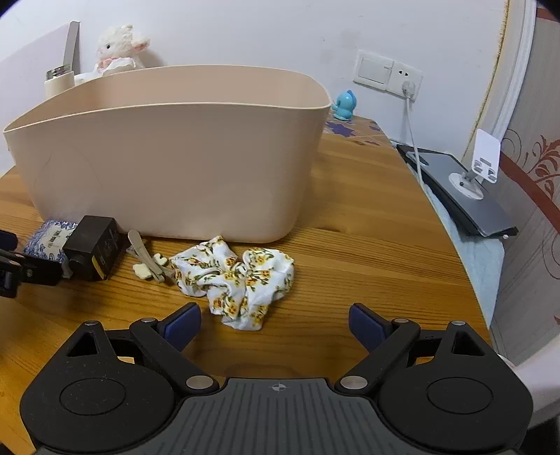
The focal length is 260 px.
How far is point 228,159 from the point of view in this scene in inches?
5.69

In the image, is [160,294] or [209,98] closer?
[160,294]

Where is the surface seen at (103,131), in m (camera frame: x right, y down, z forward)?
(-0.104, -0.068, 0.121)

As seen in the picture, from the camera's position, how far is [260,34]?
44.9 cm

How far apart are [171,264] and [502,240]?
62.0cm

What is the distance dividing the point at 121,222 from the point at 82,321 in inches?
3.28

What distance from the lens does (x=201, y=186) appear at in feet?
0.52

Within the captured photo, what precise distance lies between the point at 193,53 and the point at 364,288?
63.1cm

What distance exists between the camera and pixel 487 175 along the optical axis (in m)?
0.38

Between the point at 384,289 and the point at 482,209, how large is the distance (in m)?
0.42

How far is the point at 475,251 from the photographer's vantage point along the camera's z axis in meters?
0.41

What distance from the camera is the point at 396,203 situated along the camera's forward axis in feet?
0.97

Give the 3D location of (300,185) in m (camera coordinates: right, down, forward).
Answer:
(0.016, -0.041, 0.174)

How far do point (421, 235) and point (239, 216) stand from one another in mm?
201

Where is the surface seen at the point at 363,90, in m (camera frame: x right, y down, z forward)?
(0.208, -0.375, 0.527)

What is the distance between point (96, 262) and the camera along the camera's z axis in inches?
6.06

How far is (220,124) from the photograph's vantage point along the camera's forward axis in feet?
0.41

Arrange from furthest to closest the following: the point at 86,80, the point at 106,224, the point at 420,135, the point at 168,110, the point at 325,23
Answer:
1. the point at 420,135
2. the point at 325,23
3. the point at 86,80
4. the point at 106,224
5. the point at 168,110

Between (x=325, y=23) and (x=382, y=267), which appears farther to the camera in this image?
(x=325, y=23)

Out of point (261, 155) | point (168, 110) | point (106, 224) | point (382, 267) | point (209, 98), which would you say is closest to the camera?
point (168, 110)

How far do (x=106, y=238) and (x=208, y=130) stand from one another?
0.11 m

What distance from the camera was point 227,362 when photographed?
0.14 metres

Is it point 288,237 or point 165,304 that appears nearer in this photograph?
point 165,304
